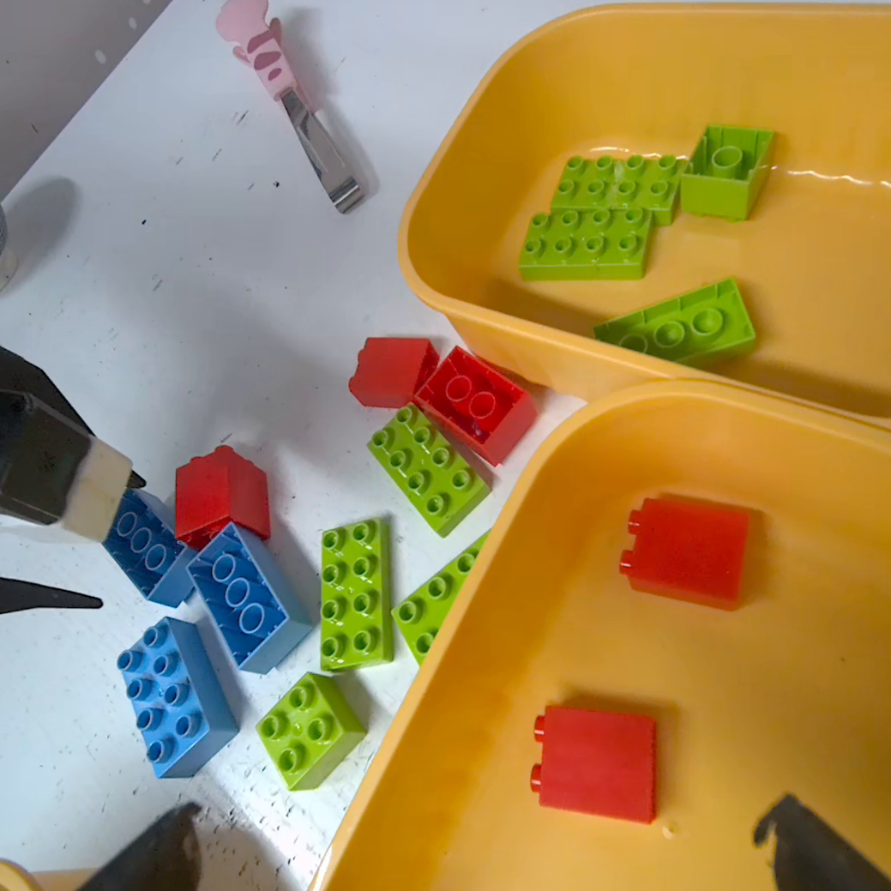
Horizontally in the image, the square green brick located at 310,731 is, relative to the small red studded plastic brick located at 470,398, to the left.
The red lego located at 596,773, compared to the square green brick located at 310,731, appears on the right side in the image.
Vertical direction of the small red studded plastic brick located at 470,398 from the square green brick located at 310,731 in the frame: up
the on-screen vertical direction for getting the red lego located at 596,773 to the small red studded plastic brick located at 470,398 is up
